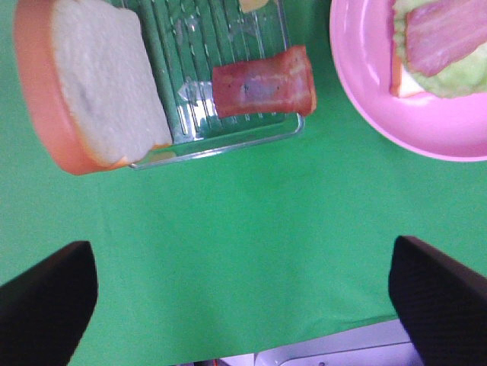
<question>In gripper coordinates, how is the spare bacon strip at [262, 79] offset from the fingertips?
Options: right 1.9 centimetres, down 3.1 centimetres and forward 20.0 centimetres | right 1.9 centimetres, up 3.1 centimetres and forward 20.0 centimetres</question>
<answer>right 1.9 centimetres, up 3.1 centimetres and forward 20.0 centimetres</answer>
<question>Is the gripper currently to the right of the loose bread slice at [99, 84], so that it must move left?
Options: No | Yes</question>
<answer>Yes</answer>
<question>remaining end effector advance to the loose bread slice at [99, 84]?
Options: 3.5 centimetres | 10.9 centimetres | 2.0 centimetres | 6.2 centimetres</question>
<answer>10.9 centimetres</answer>
<question>To have my jaws aim straight at the loose bread slice at [99, 84], which way in my camera view: up or down?
Options: down | up</question>
<answer>up</answer>
